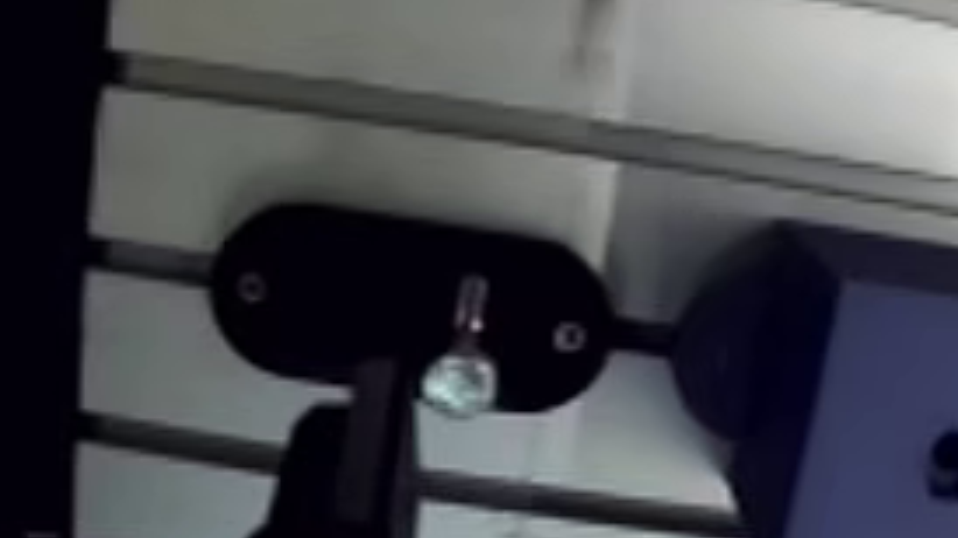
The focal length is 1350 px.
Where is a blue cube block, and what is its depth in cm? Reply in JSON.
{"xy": [872, 351], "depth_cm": 28.1}
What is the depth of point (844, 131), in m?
0.342
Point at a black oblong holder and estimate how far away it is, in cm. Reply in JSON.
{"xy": [333, 281], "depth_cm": 33.9}
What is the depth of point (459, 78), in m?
0.340
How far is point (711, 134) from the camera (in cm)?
34.3
